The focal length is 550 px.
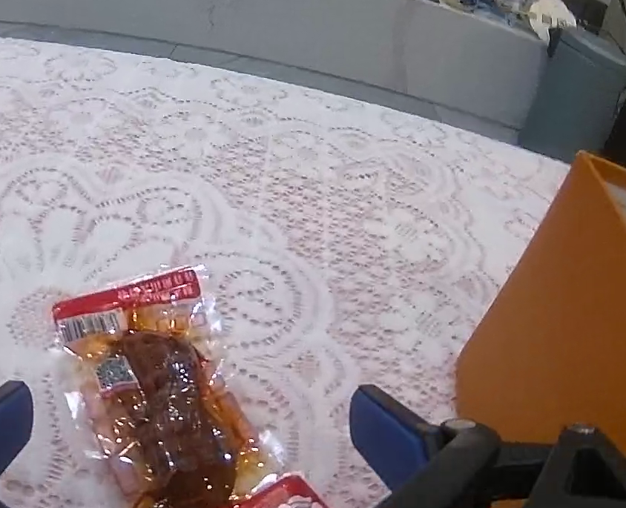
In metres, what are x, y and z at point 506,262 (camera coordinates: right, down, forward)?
(0.118, 0.005, 0.325)

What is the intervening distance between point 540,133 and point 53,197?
1.535 metres

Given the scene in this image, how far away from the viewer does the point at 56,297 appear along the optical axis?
0.219 m

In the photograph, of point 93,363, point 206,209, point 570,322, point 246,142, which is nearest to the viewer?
point 570,322

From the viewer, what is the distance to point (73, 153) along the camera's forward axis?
0.993 feet

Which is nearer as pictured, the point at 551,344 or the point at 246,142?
the point at 551,344

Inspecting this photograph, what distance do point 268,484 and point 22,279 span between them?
0.139 metres

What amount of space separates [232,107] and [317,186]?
0.334 ft

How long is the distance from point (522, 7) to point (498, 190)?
1.451m

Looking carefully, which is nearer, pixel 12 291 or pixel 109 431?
pixel 109 431

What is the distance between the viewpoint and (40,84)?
1.176 feet

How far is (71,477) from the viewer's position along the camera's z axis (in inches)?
6.43

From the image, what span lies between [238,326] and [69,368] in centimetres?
7.4

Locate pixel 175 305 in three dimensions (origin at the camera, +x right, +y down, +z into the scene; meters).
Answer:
(-0.056, 0.021, 0.224)

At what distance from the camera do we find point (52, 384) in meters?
0.188

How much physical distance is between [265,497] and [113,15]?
5.244ft

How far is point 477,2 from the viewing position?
4.885 feet

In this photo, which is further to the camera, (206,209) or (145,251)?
(206,209)

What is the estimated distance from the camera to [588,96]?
54.01 inches

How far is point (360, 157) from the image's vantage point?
1.232 feet

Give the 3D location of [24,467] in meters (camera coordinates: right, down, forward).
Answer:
(-0.094, 0.073, 0.159)

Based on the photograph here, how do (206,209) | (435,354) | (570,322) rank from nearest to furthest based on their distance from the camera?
(570,322) → (435,354) → (206,209)

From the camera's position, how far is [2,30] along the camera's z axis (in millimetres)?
1397
